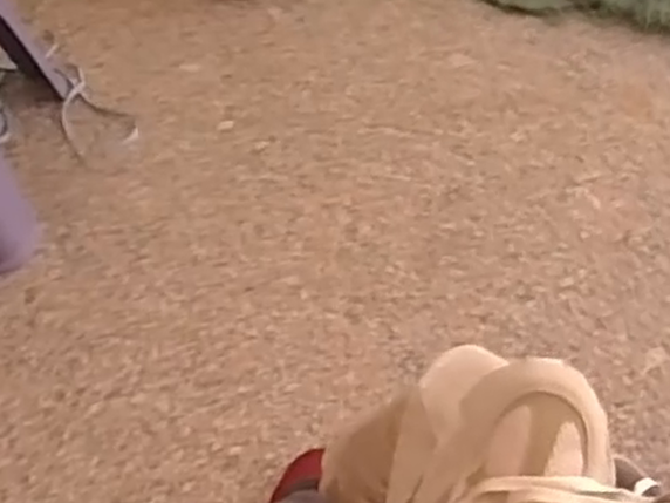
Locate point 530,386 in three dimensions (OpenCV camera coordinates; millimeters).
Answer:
(107, 73, 461)

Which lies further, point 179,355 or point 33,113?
point 33,113

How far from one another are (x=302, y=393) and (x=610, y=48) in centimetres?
70.7

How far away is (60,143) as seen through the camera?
48.83 inches

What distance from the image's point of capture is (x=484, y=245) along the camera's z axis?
108.1 cm

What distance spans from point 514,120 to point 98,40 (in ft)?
2.087

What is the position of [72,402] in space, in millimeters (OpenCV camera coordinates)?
(-282, 164, 1019)

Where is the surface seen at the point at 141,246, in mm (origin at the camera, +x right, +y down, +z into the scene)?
(-234, -8, 1128)

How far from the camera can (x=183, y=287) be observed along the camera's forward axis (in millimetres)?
1087

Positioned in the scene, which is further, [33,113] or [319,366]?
[33,113]

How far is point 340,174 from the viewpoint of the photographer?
1163mm

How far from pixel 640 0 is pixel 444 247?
0.554m

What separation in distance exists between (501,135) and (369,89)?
0.688 feet

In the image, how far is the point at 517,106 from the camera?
121.0 cm

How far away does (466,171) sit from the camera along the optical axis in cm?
113.5

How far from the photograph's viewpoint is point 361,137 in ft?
3.933

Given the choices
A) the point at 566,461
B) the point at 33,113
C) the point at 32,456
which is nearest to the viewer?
the point at 566,461

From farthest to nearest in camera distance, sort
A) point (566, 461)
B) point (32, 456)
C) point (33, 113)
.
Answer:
point (33, 113) > point (32, 456) > point (566, 461)

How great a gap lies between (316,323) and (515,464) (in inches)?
23.53

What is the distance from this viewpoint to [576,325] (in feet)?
3.273

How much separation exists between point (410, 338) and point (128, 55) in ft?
2.093

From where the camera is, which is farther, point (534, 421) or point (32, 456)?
point (32, 456)

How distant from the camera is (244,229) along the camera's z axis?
44.45 inches
